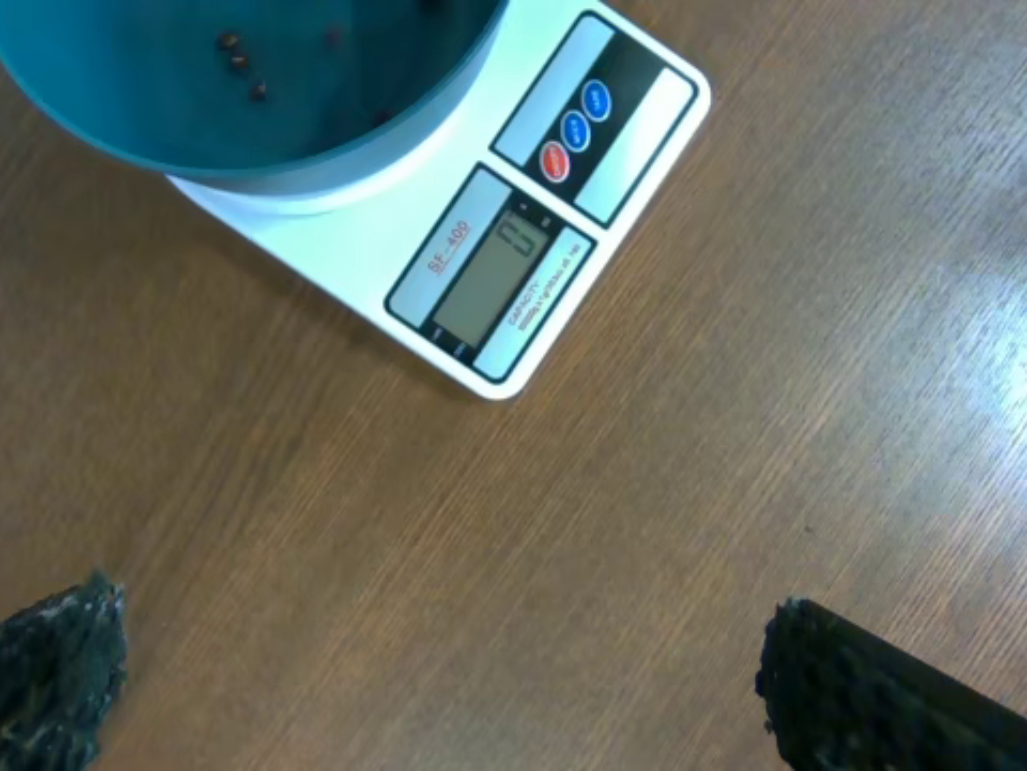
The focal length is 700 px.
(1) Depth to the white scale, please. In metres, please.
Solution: I'd say 0.268 metres.
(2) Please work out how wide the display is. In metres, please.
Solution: 0.020 metres wide.
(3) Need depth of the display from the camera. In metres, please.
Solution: Approximately 0.269 metres.
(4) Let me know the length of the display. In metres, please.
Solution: It's 0.051 metres long.
